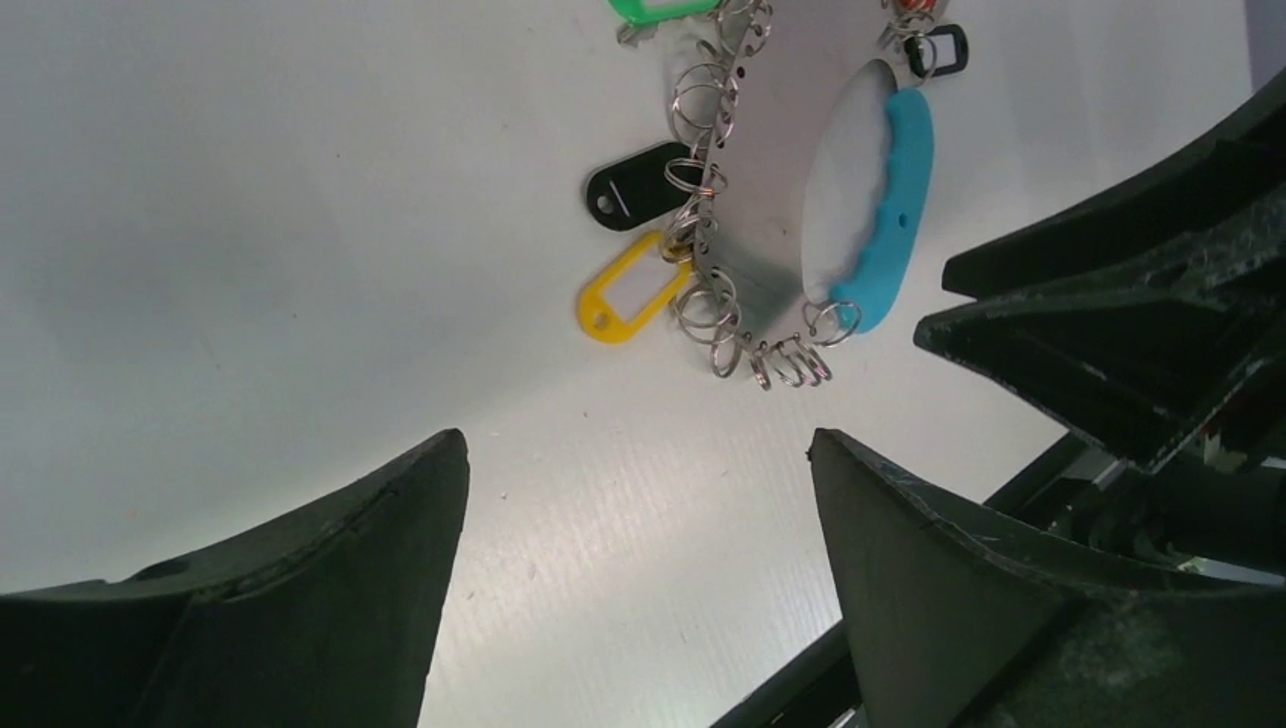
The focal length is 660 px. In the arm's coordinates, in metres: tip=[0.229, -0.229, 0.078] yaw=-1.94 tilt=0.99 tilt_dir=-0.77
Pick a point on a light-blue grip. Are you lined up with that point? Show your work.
Light-blue grip: at (872, 287)
Where the gripper would land, going straight down: (528, 422)
Gap right in the image ~ 0.155 m
Gap up in the image ~ 0.051 m
Image right, in the arm's axes = (cos(yaw), sin(yaw)) = (cos(-1.94), sin(-1.94)) = (-0.361, -0.933)
Image up, in the arm's axes = (-sin(yaw), cos(yaw)) = (0.933, -0.361)
Move = gap right * image right + gap up * image up = 0.155 * (-0.361, -0.933) + 0.051 * (0.933, -0.361) = (-0.008, -0.163) m
New position = tip + move = (0.229, -0.229) + (-0.008, -0.163) = (0.221, -0.392) m
Distance to move = sqrt((-0.008)**2 + (-0.163)**2) = 0.163 m
Lined up (within 0.02 m)? 0.163 >= 0.02, so no
